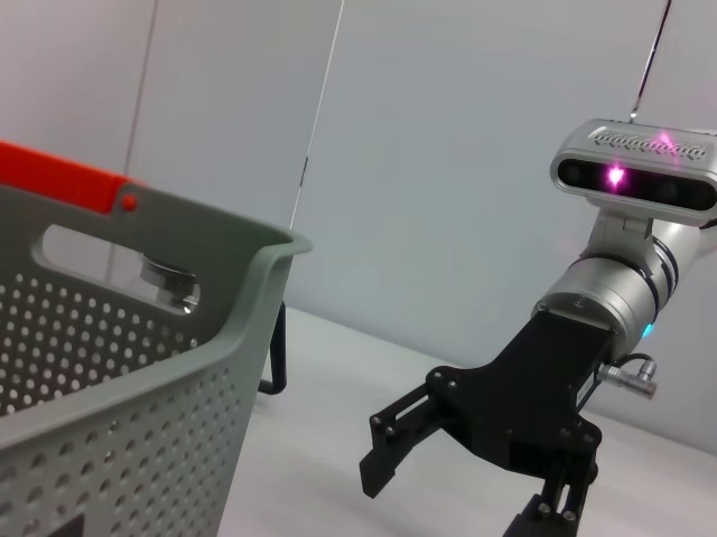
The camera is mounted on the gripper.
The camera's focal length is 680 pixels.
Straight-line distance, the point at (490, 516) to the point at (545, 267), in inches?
It comes to 15.6 in.
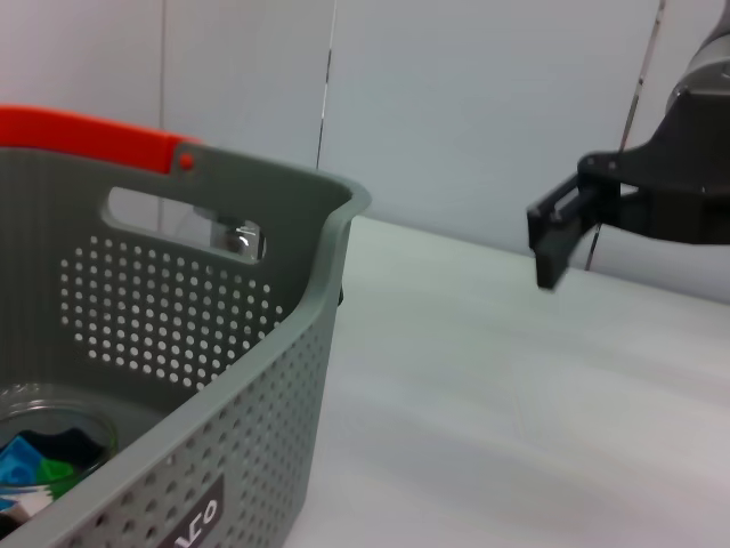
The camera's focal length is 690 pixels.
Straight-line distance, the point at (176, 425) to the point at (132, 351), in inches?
It comes to 10.2 in.
